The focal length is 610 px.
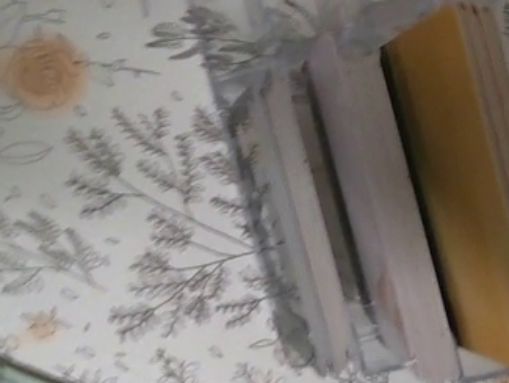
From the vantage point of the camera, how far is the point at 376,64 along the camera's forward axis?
151mm

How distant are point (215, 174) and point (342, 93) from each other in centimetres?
9.0

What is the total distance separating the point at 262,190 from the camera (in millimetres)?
233

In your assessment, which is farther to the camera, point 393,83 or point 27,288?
point 27,288

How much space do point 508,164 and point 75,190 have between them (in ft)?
0.551

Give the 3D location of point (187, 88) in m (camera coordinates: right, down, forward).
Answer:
(-0.025, -0.039, 0.234)

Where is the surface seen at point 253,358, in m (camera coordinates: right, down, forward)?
(0.000, 0.064, 0.237)

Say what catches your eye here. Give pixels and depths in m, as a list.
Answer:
- cards (468, 199): 0.142 m

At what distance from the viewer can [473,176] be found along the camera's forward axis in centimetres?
13.8

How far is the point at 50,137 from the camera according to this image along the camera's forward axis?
0.242 meters

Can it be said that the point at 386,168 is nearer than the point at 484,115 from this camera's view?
No

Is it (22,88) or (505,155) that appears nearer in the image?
(505,155)

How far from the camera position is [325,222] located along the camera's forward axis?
17.9 centimetres

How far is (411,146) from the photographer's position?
0.512ft

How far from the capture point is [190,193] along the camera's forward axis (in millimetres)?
236

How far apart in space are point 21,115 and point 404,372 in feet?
0.581

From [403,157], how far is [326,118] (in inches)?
1.14

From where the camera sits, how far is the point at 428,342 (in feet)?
0.499
